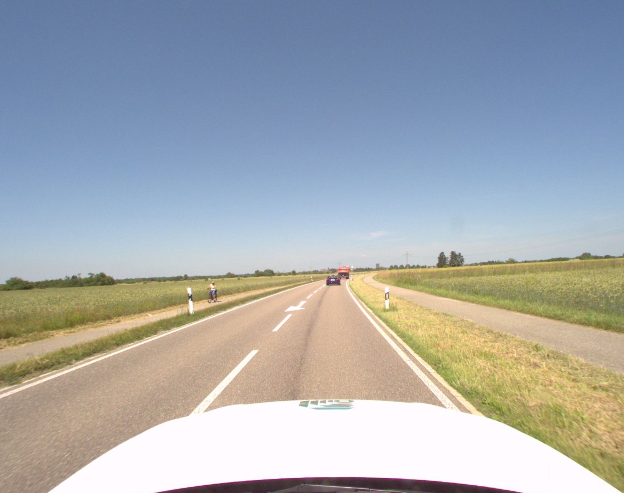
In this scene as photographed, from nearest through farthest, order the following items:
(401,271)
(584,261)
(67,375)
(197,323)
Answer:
(67,375), (197,323), (584,261), (401,271)

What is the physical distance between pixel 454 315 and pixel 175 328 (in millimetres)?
9111

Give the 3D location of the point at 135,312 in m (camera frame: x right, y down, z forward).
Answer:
(-10.54, 3.89, 20.24)

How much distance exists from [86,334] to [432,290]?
21021mm

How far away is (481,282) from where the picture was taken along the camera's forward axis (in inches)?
851

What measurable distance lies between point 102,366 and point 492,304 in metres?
14.7

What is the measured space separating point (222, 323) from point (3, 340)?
7.89 meters

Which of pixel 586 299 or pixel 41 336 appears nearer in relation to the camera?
pixel 586 299

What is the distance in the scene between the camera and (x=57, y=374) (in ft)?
17.4

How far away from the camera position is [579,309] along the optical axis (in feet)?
36.7

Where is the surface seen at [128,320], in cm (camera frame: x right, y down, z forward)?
(-935, 374, 1730)

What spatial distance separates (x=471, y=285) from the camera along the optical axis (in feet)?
67.6

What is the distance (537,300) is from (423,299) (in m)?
6.54

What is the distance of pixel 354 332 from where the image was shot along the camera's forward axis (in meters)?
8.37

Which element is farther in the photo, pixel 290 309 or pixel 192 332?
pixel 290 309

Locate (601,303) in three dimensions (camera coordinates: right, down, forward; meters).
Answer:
(9.62, 1.89, 10.85)

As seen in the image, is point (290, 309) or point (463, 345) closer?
point (463, 345)

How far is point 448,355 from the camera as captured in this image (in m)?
5.59

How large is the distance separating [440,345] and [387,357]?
45.8 inches

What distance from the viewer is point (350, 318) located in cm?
1098

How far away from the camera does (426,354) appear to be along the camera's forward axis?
5941mm

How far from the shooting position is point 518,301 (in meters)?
14.3

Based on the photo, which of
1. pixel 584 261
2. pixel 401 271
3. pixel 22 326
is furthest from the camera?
pixel 401 271
